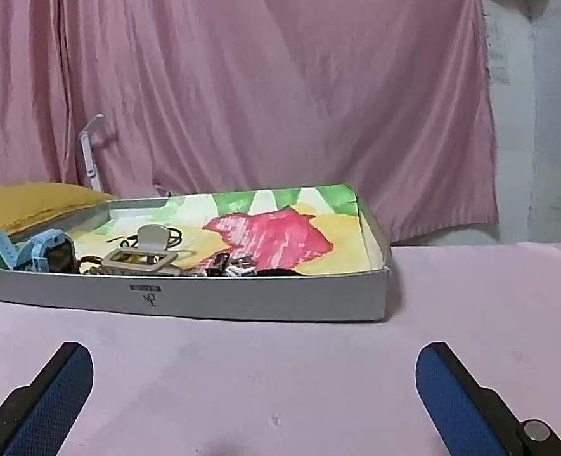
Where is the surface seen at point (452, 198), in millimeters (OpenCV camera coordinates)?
(724, -126, 1522)

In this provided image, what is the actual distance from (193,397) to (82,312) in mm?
142

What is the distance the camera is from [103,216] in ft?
1.75

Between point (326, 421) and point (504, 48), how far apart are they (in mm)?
1735

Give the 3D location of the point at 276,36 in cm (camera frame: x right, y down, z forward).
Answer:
(-0.7, -77.7, 145.4)

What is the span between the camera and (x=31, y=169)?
1593 millimetres

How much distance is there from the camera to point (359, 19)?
1393 mm

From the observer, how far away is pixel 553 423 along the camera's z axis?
145 millimetres

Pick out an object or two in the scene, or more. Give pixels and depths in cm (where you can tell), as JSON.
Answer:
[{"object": "blue watch", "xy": [45, 254], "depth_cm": 28.2}, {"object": "black ring-shaped band", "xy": [280, 273]}, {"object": "shallow grey box lid", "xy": [185, 295], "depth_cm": 26.8}]

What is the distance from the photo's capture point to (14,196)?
81.0 cm

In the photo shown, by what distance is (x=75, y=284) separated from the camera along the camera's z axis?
0.897 ft

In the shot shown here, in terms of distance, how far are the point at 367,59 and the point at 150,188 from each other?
1.06 m

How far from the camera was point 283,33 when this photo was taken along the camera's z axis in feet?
4.75

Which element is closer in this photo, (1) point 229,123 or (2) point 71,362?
(2) point 71,362

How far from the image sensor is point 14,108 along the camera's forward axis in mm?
1557

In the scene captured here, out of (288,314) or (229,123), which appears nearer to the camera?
(288,314)

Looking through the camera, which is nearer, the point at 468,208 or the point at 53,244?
the point at 53,244

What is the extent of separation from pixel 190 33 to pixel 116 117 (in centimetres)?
49.3
